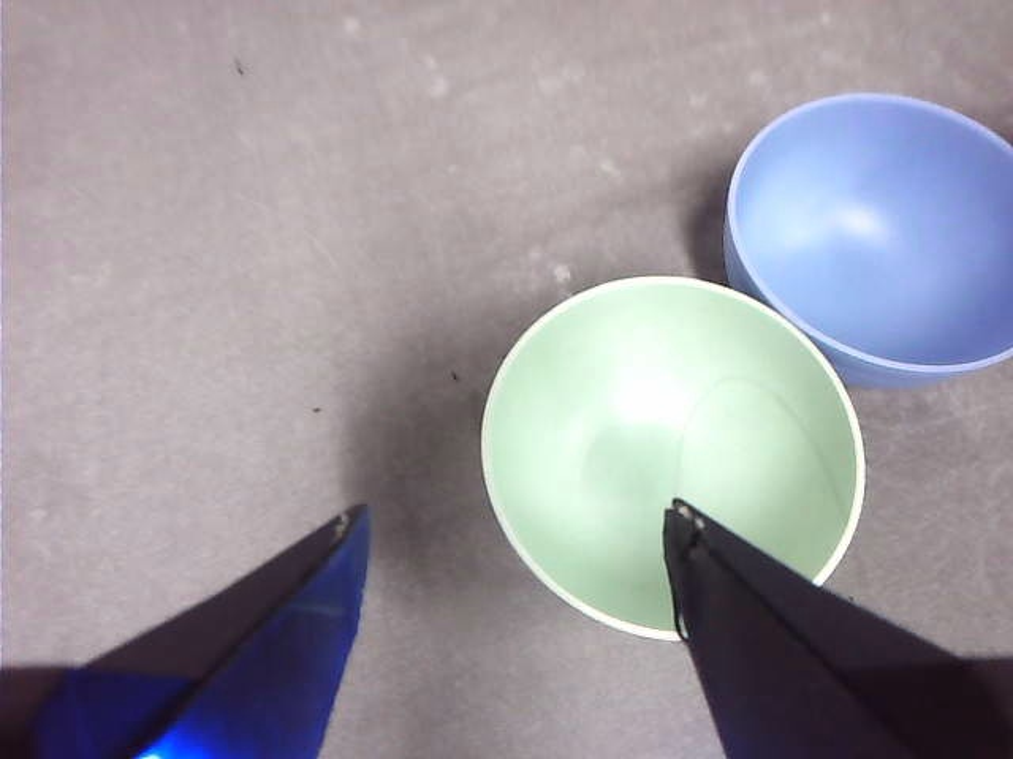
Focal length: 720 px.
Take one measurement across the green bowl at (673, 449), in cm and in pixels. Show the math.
Real size ~ 15.0 cm
Opposite edges: (497, 517), (840, 383)
Size in the image = sqrt((840 - 497)**2 + (517 - 383)**2) = 368 px
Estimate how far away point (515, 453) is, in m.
0.314
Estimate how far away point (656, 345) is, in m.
0.346
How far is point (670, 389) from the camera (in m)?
0.359
